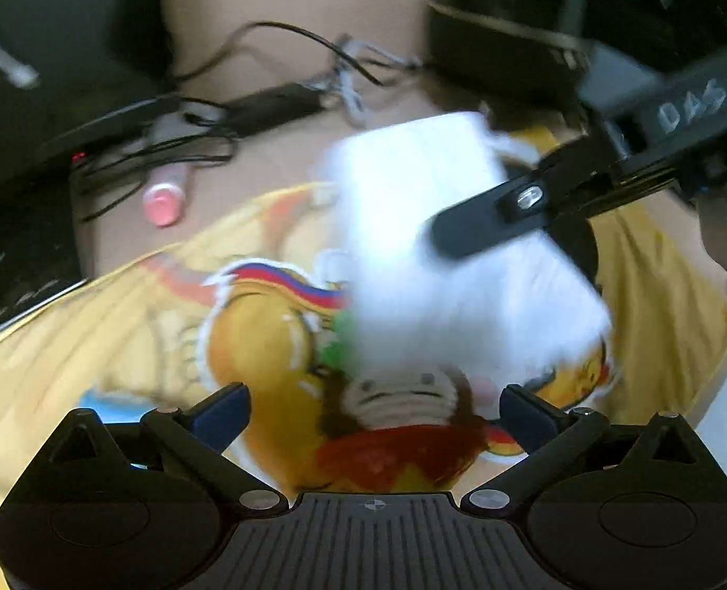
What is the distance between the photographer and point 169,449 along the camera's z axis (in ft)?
0.24

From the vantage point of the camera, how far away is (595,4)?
0.866 ft

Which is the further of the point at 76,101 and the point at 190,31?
the point at 190,31

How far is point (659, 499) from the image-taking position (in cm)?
4.7

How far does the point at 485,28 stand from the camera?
11.67 inches

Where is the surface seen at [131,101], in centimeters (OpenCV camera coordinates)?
(-18.5, -15.3, 24.3)

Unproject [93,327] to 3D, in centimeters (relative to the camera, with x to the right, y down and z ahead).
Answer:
(-19.1, 2.3, 22.8)

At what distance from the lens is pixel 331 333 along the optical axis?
23.7cm

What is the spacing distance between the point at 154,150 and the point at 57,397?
0.891ft

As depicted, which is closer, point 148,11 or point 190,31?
point 148,11

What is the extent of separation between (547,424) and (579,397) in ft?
0.47

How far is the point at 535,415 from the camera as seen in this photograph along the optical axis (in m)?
0.10

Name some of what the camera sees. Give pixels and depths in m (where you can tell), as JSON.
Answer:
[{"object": "pink-capped tube", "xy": [164, 203], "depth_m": 0.283}, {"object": "black keyboard", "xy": [2, 260]}, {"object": "yellow printed cloth", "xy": [127, 339], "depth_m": 0.226}]

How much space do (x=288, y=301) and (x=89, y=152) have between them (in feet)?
1.00

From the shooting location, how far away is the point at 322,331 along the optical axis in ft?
0.78

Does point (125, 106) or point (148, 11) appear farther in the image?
point (125, 106)

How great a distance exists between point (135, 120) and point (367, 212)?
24.7 cm

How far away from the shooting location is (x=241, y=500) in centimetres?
6.1
